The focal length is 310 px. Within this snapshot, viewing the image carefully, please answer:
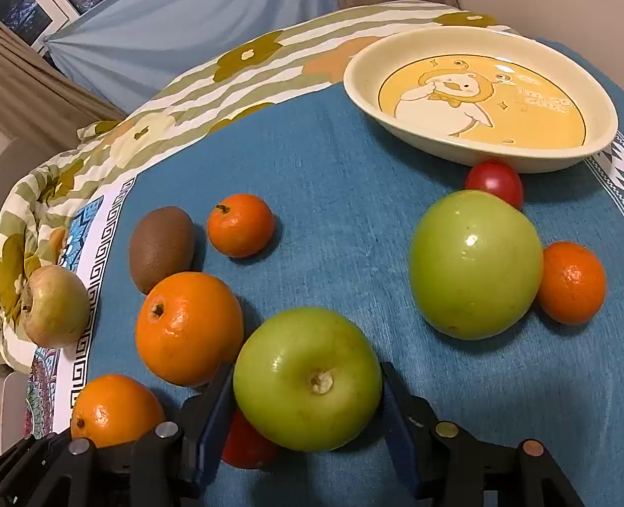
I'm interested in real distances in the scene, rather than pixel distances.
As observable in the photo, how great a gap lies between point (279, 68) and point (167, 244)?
77.3 centimetres

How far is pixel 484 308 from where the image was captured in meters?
0.089

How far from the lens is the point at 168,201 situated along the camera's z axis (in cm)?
25.3

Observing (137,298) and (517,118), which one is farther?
(137,298)

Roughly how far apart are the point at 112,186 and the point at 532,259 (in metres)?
0.994

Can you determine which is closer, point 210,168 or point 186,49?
point 210,168

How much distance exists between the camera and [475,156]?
0.131 m

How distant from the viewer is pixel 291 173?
20.9 centimetres

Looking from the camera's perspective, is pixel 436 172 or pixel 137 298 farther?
pixel 137 298

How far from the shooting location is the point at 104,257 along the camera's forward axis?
252mm

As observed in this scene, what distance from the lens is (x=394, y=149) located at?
18.9 cm

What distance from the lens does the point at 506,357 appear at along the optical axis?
0.106 meters

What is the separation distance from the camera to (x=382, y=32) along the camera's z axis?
70.1cm

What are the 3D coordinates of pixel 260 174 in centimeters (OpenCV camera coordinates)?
(-3.8, -5.9, 22.2)

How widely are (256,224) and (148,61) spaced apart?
61.11 inches

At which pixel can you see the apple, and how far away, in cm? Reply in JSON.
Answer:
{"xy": [308, 378], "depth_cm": 9.1}

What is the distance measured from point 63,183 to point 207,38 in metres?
0.905

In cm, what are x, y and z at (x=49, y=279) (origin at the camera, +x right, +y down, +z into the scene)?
(-20.7, 1.2, 17.8)
